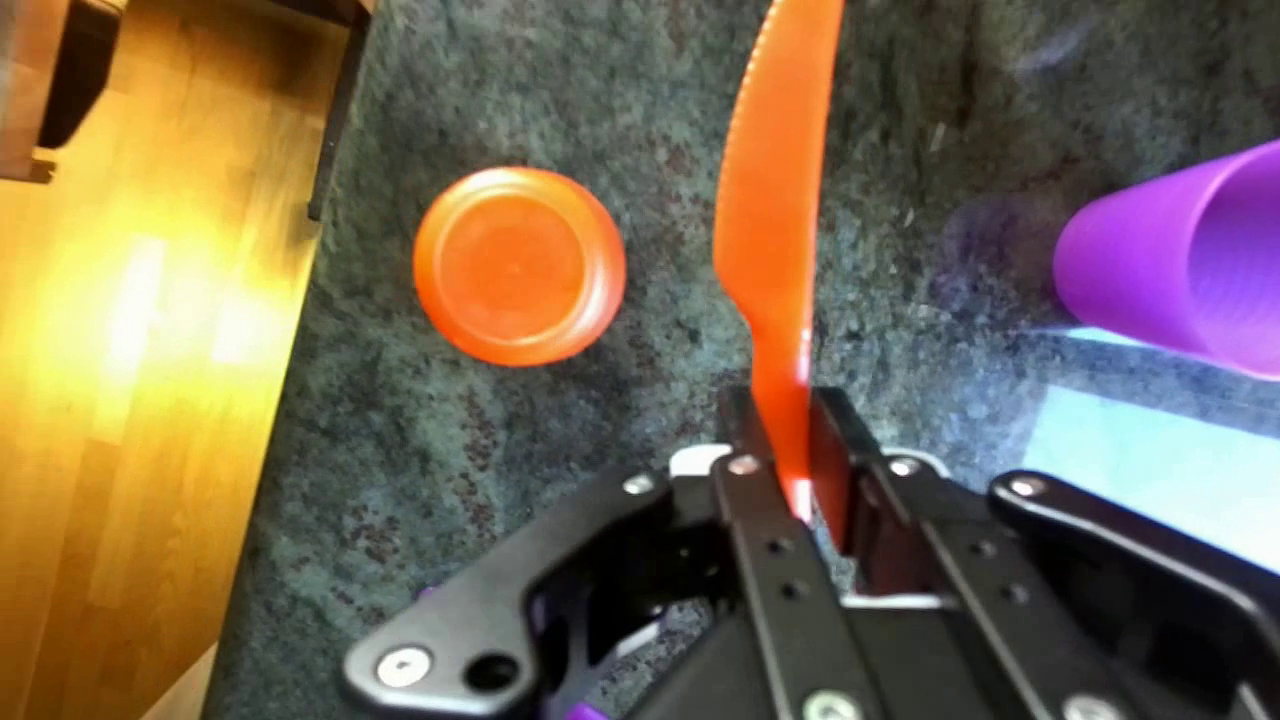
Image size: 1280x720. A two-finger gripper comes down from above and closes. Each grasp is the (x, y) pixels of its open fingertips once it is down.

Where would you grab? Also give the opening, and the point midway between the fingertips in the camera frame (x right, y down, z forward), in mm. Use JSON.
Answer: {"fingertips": [[505, 147], [532, 385]], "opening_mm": 79, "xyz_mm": [-42, -31, 242]}

